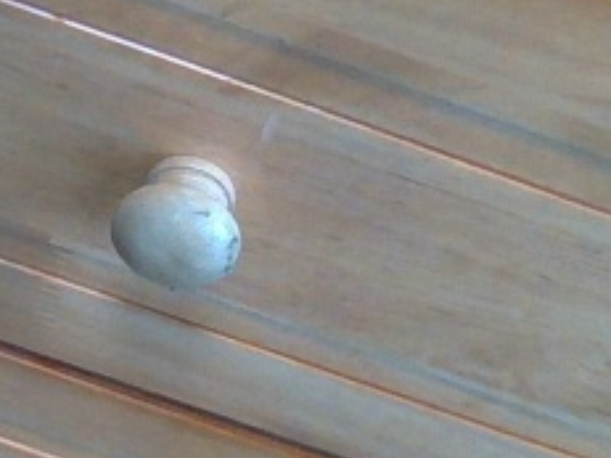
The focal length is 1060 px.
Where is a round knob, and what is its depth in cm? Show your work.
Pixel: (175, 231)
Edge pixels: (175, 157), (175, 287)
Apparent size = 287 − 157 = 130 px
Physical size ≈ 2.5 cm
Distance from the camera = focal length × physical size / apparent size = 1060 × 2.5 / 130 = 20.4 cm
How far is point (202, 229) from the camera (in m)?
0.19
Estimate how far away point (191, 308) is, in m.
0.24
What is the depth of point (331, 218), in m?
0.21
